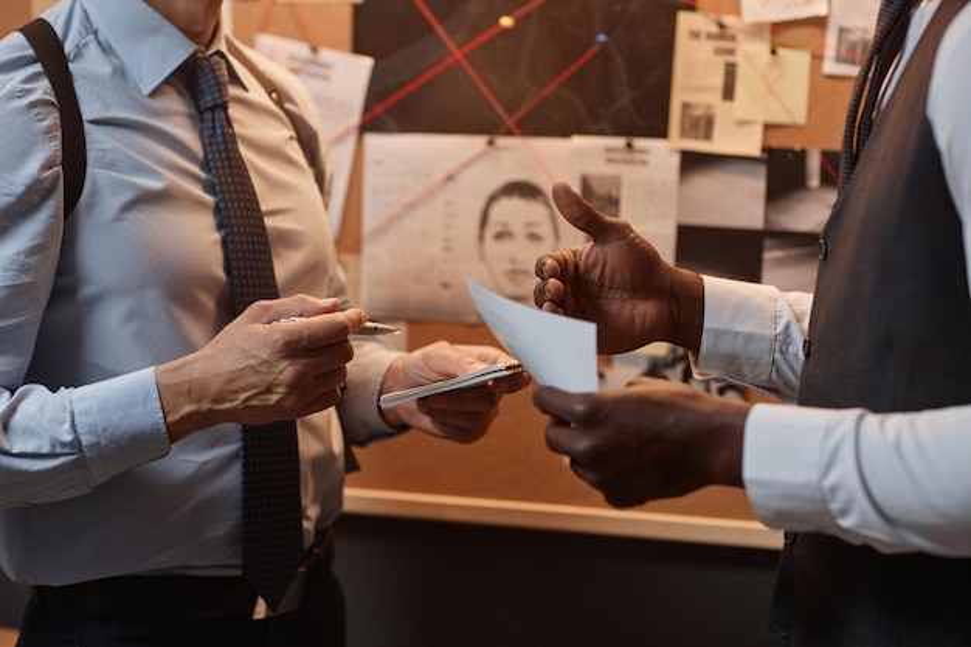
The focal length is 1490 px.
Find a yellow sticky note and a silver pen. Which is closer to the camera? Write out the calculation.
Yellow sticky note: pixel (773, 86), depth ≈ 189.0 cm
Silver pen: pixel (363, 329), depth ≈ 147.2 cm
Compare the depths: 147.2 < 189.0
Answer: silver pen
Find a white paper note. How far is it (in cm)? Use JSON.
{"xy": [331, 101], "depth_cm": 199.1}
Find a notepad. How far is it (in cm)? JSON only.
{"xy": [450, 384], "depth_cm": 138.3}
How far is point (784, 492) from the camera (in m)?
1.207
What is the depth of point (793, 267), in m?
1.905
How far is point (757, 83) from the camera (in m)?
1.891
